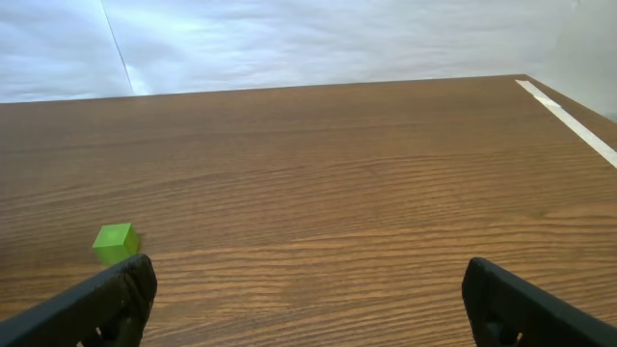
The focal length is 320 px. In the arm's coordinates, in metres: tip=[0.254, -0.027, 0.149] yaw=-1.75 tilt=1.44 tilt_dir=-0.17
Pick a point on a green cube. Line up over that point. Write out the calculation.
Green cube: pixel (117, 242)
Going straight down, the gripper lands: below the picture
Error right in the picture ≈ -0.178 m
Error up in the picture ≈ 0.130 m
Picture right, in the arm's axes = (cos(yaw), sin(yaw)) = (cos(-1.75), sin(-1.75)) = (-0.178, -0.984)
Picture up, in the arm's axes = (-sin(yaw), cos(yaw)) = (0.984, -0.178)
Move = error right * picture right + error up * picture up = -0.178 * (-0.178, -0.984) + 0.130 * (0.984, -0.178) = (0.160, 0.152) m
Goal = tip + move = (0.254, -0.027) + (0.160, 0.152) = (0.414, 0.125) m
Distance to move = sqrt(0.160^2 + 0.152^2) = 0.221 m
Already lined up (within 0.02 m)? 0.221 >= 0.02, so no
